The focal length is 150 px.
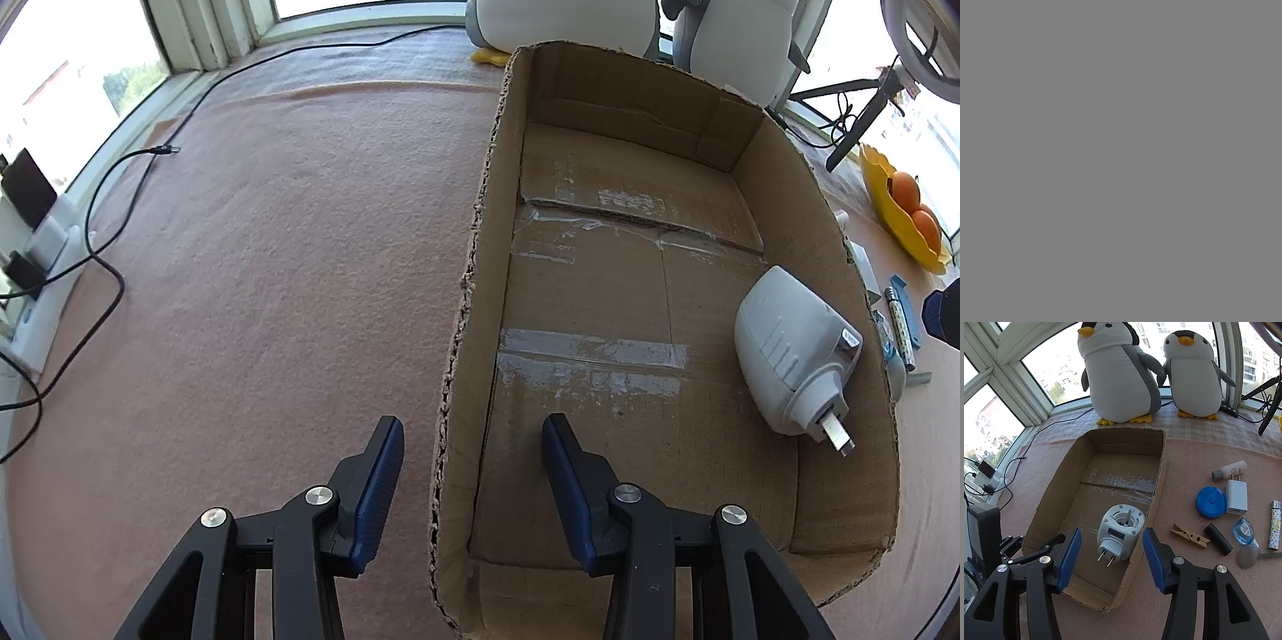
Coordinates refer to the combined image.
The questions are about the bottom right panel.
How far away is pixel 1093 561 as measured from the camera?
0.20 meters

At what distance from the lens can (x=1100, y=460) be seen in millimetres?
310

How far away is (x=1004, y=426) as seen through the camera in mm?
461

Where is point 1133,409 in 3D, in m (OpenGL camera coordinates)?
(0.027, 0.170, -0.329)

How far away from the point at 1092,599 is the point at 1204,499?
20.6 centimetres

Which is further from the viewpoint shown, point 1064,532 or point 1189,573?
point 1064,532

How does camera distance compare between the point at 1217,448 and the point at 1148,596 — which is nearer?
the point at 1148,596

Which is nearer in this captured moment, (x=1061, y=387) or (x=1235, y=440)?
(x=1235, y=440)

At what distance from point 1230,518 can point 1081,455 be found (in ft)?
0.96

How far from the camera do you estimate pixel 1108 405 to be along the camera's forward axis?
1.091 feet

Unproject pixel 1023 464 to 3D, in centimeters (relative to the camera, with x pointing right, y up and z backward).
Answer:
(-33.9, 6.3, -43.5)

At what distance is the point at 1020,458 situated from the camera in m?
0.44

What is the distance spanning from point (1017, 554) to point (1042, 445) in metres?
0.36

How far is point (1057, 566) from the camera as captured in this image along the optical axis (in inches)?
2.61

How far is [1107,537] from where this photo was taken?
164 millimetres

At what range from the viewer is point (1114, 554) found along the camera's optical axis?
0.15m

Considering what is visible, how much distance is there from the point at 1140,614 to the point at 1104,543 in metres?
0.12
